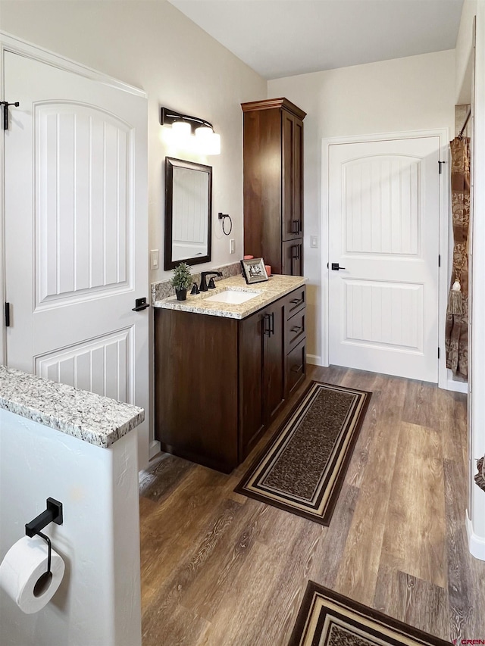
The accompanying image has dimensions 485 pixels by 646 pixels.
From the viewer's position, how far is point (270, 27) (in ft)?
9.53

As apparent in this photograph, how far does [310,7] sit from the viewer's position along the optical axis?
2.64 metres

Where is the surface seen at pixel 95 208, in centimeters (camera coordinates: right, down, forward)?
(-69, -54, 197)

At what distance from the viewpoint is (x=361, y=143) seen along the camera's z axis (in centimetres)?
370

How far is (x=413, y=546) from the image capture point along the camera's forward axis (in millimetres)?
1856

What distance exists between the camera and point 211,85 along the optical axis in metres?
3.01

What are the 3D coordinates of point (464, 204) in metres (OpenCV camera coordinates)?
(1.69, -0.91, 3.17)

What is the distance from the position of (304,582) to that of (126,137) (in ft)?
7.21

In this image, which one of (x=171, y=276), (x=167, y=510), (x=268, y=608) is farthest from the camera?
(x=171, y=276)

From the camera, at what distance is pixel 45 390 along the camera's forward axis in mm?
1239

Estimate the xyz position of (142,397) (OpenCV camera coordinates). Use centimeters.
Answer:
(-58, 43, 239)

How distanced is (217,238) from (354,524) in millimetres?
2186

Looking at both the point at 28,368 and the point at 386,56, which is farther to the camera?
the point at 386,56

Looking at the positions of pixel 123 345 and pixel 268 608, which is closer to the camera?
pixel 268 608

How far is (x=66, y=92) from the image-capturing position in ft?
5.78

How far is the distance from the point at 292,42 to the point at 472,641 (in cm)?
368

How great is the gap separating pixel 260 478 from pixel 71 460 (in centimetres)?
153

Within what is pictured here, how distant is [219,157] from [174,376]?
5.77 ft

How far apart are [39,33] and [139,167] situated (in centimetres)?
68

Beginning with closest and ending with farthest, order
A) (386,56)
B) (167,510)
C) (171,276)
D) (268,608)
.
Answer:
1. (268,608)
2. (167,510)
3. (171,276)
4. (386,56)

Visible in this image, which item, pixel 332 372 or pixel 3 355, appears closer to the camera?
pixel 3 355

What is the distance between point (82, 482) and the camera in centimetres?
102

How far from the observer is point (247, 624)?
1.49m
